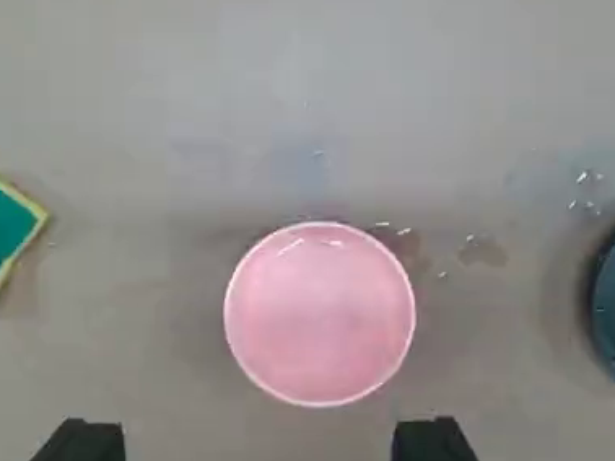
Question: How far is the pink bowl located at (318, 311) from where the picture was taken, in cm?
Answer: 48.6 cm, roughly.

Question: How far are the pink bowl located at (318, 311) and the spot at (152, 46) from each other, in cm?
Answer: About 23.6 cm, straight-line.

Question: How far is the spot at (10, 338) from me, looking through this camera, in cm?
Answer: About 50.2 cm.

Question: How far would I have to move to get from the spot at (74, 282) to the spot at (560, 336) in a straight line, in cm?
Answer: They're about 38.7 cm apart.

